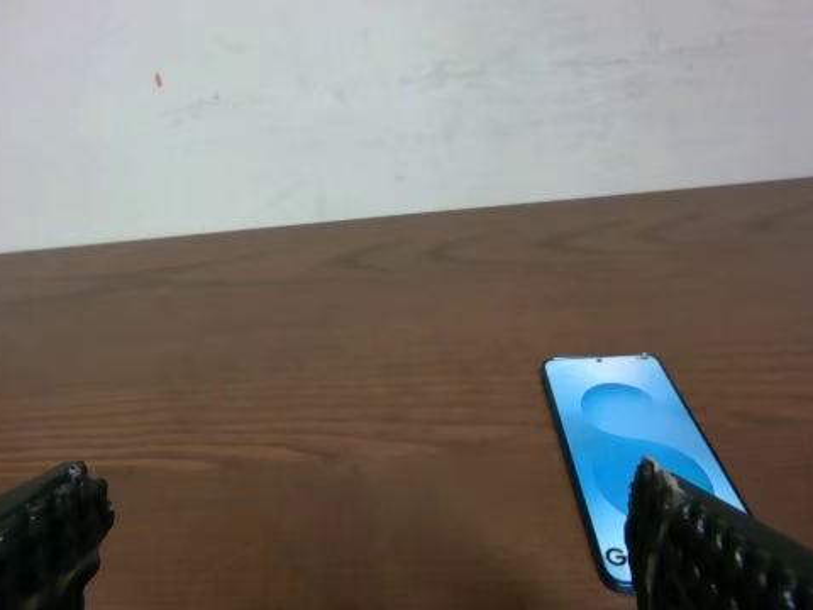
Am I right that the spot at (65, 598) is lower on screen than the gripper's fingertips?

Yes

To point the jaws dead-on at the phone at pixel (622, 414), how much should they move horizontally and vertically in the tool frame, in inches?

Right by 5.7 in and down by 4.9 in

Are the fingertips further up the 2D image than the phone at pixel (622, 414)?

No

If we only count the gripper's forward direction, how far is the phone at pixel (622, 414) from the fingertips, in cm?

18.8 cm

